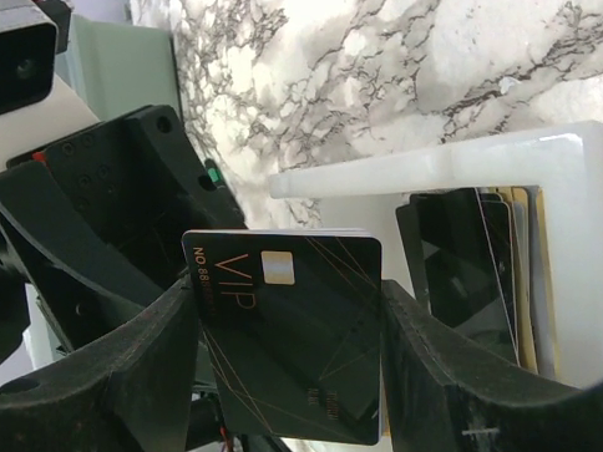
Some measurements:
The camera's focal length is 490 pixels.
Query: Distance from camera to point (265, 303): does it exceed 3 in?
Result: yes
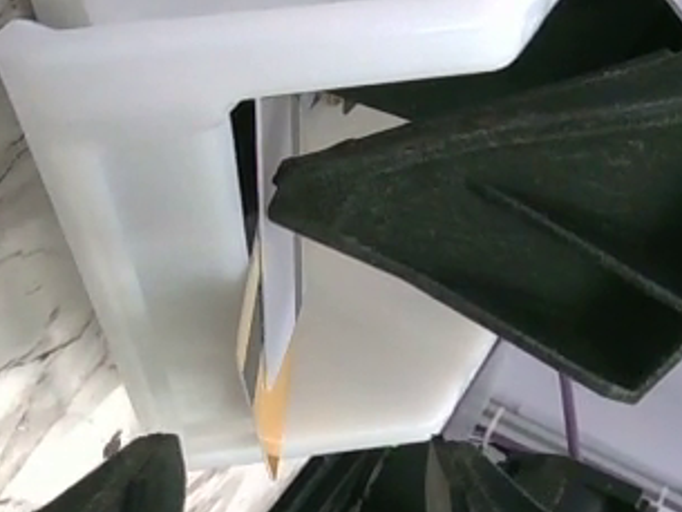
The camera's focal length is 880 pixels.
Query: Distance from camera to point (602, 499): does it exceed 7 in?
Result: yes
